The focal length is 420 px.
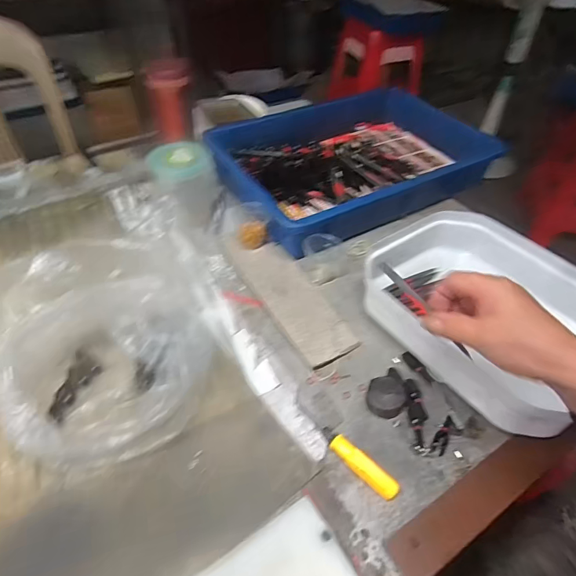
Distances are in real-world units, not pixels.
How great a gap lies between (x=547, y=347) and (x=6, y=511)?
1.464ft

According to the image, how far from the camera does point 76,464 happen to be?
373 mm

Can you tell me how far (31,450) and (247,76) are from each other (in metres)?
2.661

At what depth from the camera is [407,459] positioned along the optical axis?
394 millimetres

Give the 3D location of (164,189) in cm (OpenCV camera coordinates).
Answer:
(-16.4, -13.0, 55.0)

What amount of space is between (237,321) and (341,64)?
6.792 feet

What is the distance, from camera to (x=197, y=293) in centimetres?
53.3

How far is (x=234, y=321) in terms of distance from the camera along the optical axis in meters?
0.498

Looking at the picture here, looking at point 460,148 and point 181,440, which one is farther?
point 460,148

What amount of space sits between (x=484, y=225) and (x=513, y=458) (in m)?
0.283

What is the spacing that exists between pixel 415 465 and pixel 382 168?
1.641 ft

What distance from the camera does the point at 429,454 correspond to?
1.304 ft

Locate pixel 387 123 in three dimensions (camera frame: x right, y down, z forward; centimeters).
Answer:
(21.1, -35.0, 88.0)

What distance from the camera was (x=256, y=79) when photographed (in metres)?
2.636

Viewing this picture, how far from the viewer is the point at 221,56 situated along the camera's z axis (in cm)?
245.0

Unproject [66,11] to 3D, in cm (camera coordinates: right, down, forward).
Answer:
(-110.3, -137.7, 207.0)

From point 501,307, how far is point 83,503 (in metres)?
0.374

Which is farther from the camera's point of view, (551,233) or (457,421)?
(551,233)

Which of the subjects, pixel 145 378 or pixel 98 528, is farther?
pixel 145 378

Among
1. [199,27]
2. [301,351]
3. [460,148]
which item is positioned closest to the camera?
[301,351]

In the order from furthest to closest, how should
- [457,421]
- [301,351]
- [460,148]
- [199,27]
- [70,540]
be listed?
[199,27] > [460,148] > [301,351] > [457,421] > [70,540]

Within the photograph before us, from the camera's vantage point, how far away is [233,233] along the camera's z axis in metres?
0.612

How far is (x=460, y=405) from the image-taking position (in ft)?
1.414
